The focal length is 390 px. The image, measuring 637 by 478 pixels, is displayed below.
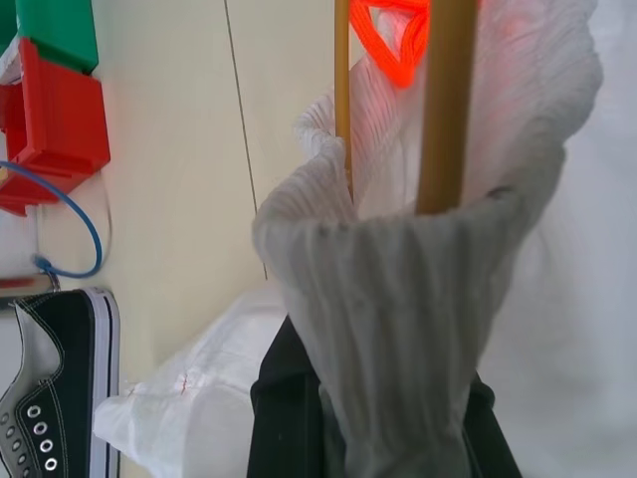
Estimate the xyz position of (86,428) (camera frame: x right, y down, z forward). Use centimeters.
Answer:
(-21.5, 17.4, 36.1)

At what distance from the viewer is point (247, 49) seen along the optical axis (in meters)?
0.299

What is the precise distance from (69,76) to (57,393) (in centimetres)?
32.8

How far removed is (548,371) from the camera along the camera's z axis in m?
0.154

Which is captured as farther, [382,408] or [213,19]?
[213,19]

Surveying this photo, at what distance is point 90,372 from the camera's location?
371mm

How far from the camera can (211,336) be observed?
234 mm

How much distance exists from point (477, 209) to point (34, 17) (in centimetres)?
52.3

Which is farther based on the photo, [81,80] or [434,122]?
[81,80]

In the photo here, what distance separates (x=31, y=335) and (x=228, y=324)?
24.8 cm

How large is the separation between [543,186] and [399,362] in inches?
1.97

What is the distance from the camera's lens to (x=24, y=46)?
1.257 ft

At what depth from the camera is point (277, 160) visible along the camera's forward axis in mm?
279

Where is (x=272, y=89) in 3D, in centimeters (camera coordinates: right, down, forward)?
(-3.3, -11.1, 28.4)

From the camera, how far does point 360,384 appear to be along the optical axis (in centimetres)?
6.4

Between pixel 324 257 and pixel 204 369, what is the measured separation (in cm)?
18.7

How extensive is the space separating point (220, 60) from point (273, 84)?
0.063 m

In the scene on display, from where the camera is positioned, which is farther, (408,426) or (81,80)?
(81,80)

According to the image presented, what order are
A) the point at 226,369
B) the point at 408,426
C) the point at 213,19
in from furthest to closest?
the point at 213,19 → the point at 226,369 → the point at 408,426

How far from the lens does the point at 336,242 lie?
2.59 inches

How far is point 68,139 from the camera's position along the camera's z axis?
39.5 centimetres

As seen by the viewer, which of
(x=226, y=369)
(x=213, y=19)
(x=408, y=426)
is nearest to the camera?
(x=408, y=426)

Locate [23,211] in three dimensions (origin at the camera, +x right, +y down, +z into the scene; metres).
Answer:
(-0.368, -0.038, 0.485)
